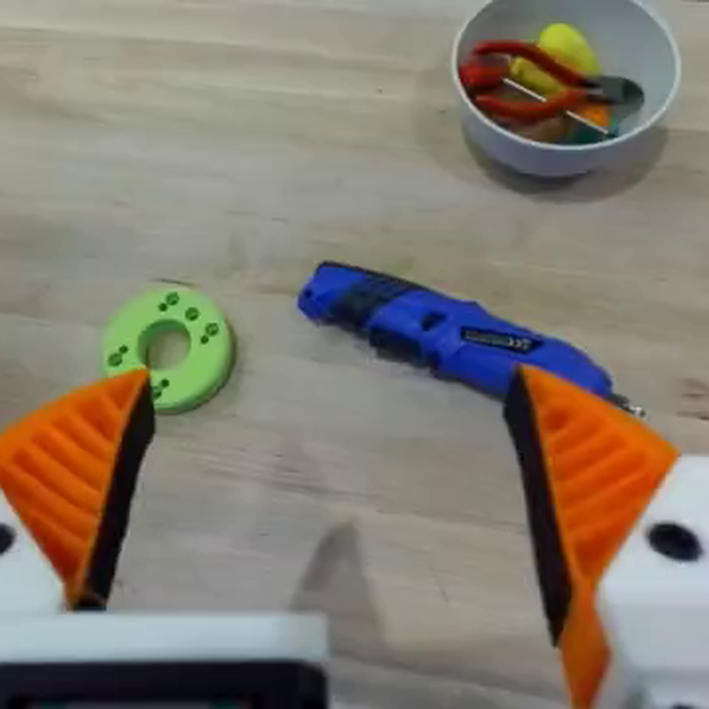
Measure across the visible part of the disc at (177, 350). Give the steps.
Physical size: about 9.4 cm
Opposite edges: (119, 309), (225, 384)
Size in pixels = sqrt((225 - 119)^2 + (384 - 309)^2) = 130 px
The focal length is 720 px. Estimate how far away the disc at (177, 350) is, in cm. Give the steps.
Distance = focal length * physical size / size in pixels = 720 * 9.4 / 130 = 52.1 cm
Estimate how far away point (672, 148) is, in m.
0.538
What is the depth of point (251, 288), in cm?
52.7
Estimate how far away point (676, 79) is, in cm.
47.1
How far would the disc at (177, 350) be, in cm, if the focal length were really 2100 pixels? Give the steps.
Distance = focal length * physical size / size in pixels = 2100 * 9.4 / 130 = 151.8 cm
